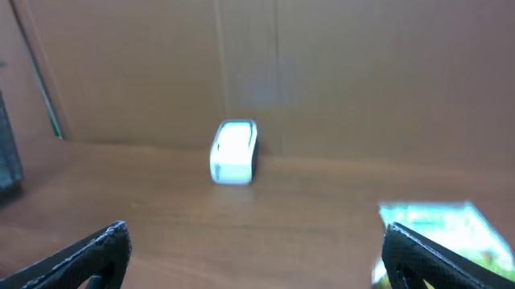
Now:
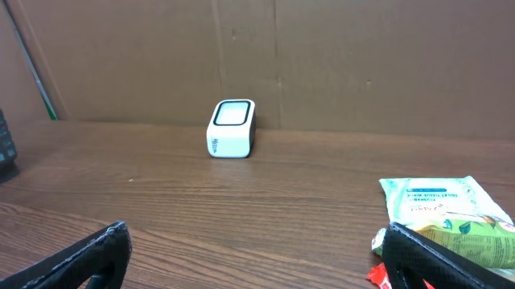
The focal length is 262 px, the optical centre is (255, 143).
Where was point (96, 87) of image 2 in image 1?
[103, 110]
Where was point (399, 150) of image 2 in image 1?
[398, 180]
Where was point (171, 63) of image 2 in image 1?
[177, 90]
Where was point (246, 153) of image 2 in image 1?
[248, 180]
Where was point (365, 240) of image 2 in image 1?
[365, 273]
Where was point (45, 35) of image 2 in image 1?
[58, 61]
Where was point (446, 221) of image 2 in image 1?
hidden
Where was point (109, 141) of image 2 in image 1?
[114, 165]
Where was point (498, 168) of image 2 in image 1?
[496, 200]
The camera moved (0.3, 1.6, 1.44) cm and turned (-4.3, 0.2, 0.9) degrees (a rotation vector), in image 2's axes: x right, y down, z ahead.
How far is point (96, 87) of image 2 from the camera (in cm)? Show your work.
In image 1: (103, 110)
Lens distortion: small
Corrected for the turn = (103, 110) rotated by (4.3, -0.2, -0.9) degrees = (99, 92)
Shift in y = 92 - 87 = 5 px, too small to triangulate
Depth by eye: about 80.0 cm
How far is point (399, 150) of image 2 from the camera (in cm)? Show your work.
In image 1: (398, 180)
Lens distortion: small
Corrected for the turn = (398, 180) rotated by (4.3, -0.2, -0.9) degrees = (396, 158)
Shift in y = 158 - 150 = 8 px, too small to triangulate
Depth by eye: about 50.8 cm
